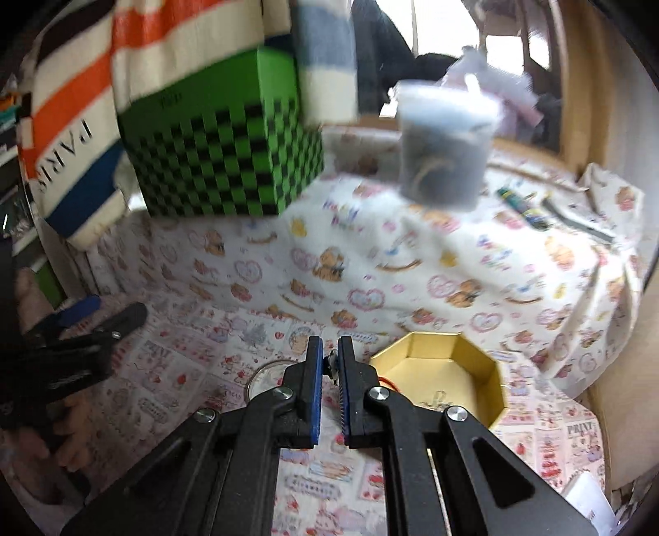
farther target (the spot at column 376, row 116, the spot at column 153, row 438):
spot at column 376, row 116
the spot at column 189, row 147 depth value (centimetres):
16.6
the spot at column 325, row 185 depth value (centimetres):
24.2
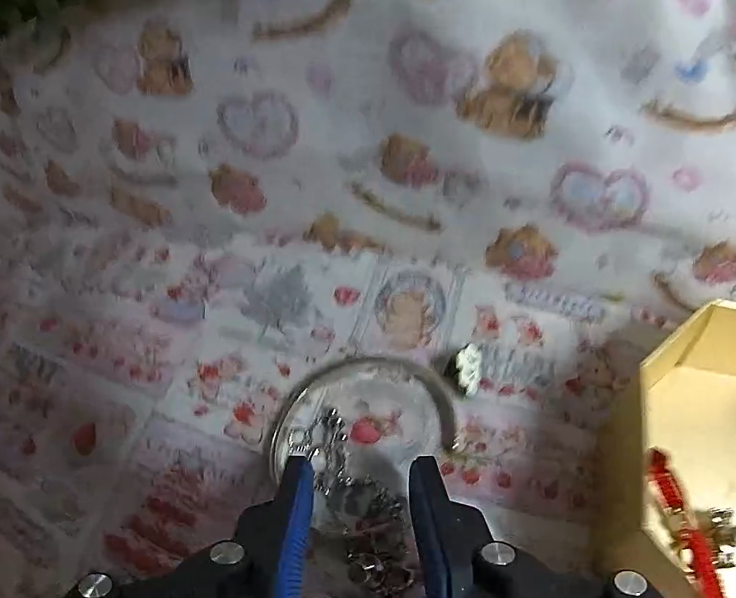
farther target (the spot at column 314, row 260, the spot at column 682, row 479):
spot at column 314, row 260
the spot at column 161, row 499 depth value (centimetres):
13.1
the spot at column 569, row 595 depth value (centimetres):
6.1
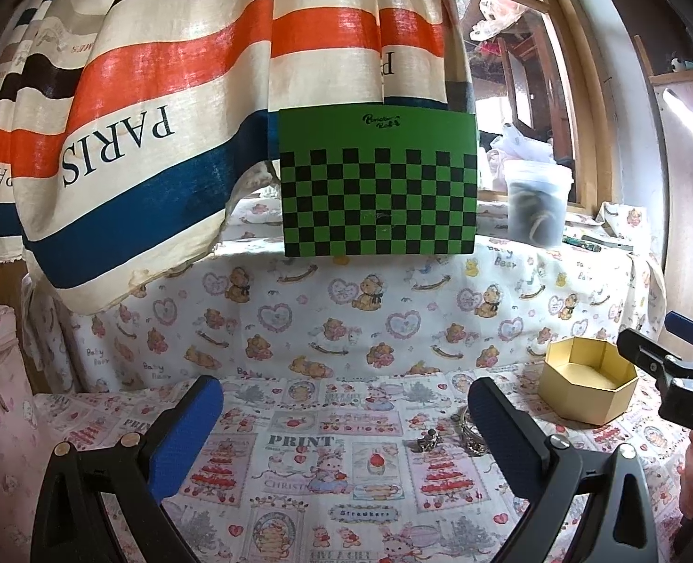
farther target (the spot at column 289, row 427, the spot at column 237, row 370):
spot at column 237, row 370
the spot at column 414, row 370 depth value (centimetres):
31.2
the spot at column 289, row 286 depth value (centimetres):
27.9
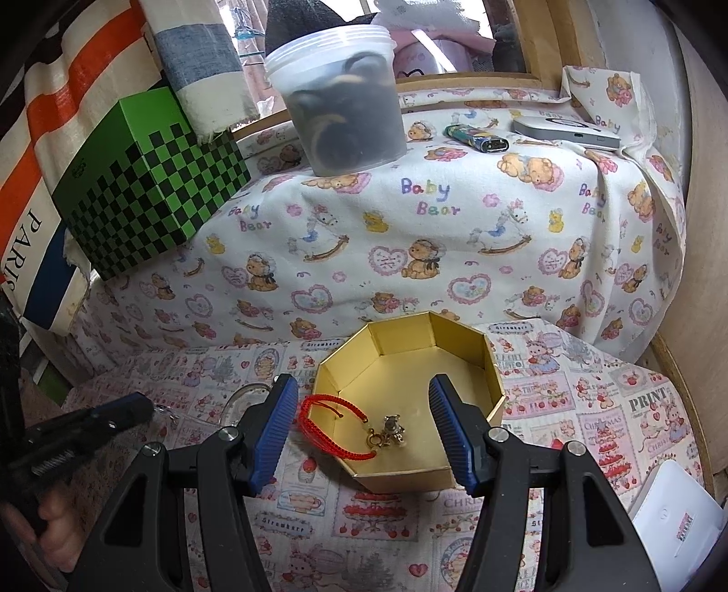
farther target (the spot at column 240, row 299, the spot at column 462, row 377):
spot at column 240, row 299
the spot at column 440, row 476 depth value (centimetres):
12.1
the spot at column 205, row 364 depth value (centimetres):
27.9
